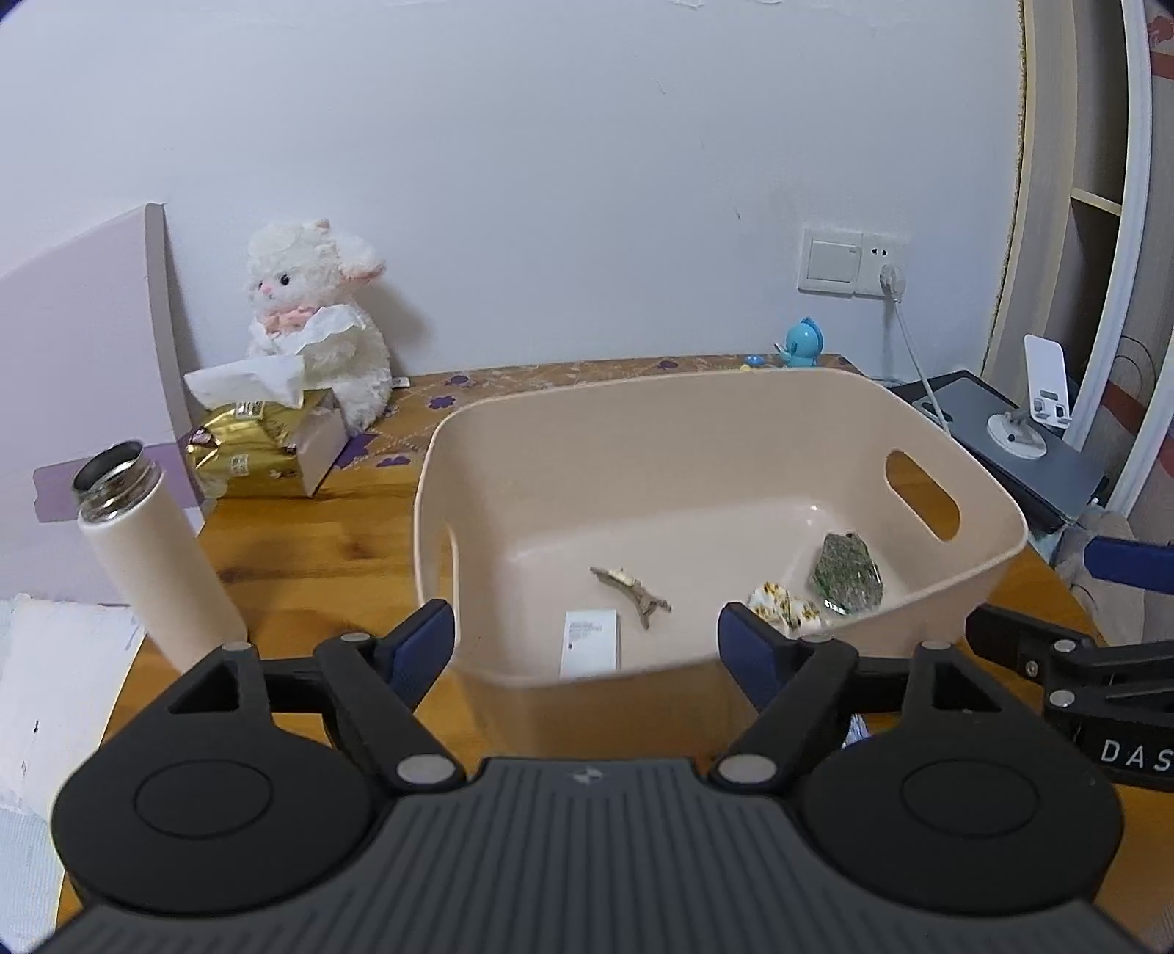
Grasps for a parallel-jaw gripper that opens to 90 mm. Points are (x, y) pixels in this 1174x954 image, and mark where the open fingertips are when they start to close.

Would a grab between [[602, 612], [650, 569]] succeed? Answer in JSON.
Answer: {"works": true}

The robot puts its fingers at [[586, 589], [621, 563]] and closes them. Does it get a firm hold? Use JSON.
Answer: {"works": false, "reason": "blocked"}

